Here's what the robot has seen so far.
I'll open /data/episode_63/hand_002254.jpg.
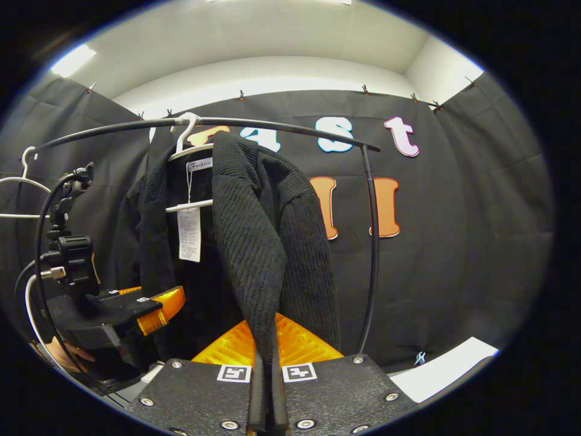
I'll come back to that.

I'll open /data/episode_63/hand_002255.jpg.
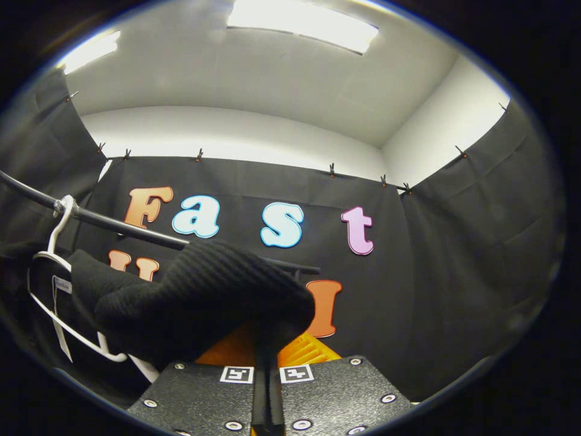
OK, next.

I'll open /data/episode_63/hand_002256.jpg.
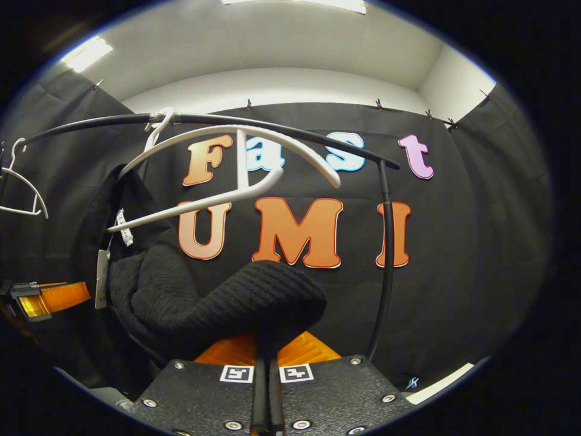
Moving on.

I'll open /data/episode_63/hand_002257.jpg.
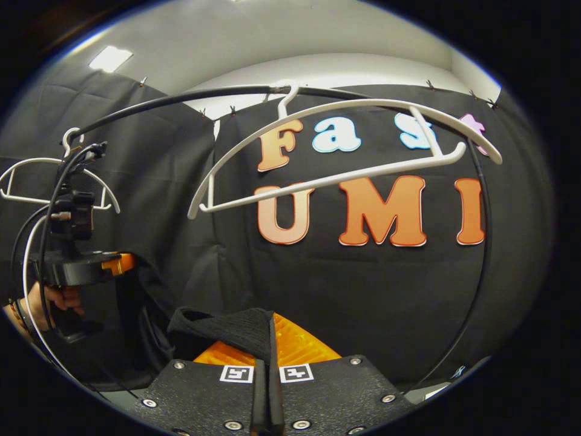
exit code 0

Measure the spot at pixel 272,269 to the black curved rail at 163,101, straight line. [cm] 90.3 cm
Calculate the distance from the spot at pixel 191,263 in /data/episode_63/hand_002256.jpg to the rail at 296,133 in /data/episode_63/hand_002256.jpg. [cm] 84.6 cm
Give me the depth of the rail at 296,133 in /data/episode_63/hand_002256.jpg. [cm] 29.1 cm
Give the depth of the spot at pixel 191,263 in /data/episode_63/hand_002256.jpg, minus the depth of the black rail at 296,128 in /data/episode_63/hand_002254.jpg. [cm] 47.1 cm
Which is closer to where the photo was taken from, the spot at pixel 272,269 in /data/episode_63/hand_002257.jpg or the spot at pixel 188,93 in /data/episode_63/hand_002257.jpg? the spot at pixel 188,93 in /data/episode_63/hand_002257.jpg
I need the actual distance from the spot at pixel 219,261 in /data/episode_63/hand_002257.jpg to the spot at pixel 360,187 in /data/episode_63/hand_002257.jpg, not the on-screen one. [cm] 84.5 cm
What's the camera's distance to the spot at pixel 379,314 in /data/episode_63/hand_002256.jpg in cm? 29.6 cm
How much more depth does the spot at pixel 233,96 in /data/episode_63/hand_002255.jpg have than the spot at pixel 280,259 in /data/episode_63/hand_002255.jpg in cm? 94.3 cm
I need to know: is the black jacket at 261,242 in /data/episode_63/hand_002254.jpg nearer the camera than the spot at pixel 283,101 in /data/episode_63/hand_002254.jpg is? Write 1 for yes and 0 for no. 1
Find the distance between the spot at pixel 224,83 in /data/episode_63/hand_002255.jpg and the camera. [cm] 154.7 cm
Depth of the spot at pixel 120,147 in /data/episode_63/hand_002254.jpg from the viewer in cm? 75.3 cm
